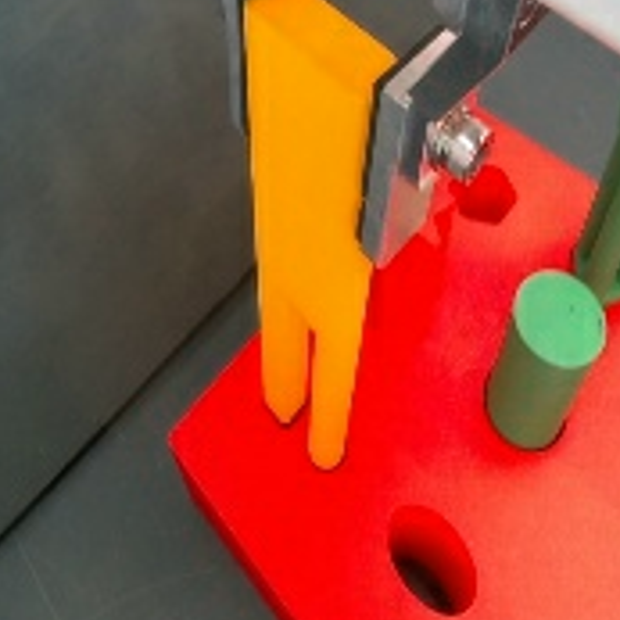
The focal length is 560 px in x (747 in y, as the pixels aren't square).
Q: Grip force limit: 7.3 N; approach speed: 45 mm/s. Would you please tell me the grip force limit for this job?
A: It is 7.3 N.
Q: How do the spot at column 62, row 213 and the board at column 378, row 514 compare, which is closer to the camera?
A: The board at column 378, row 514.
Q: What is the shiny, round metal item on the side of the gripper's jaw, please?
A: A metal screw or bolt head.
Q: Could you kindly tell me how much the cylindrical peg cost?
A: I'm sorry, but the photo can't tell me its price.
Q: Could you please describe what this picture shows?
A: A gripper is holding an orange two-pronged piece over a red board with holes, with green pieces standing in the board, all on a dark grey surface.
